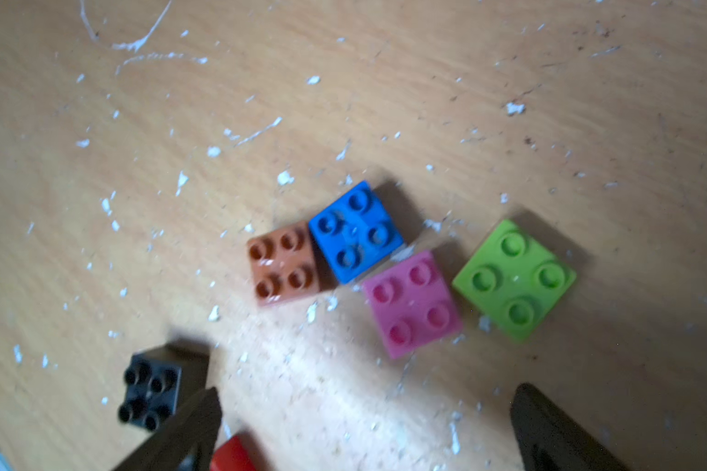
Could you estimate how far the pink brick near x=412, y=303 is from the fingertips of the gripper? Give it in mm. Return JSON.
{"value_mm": 42}
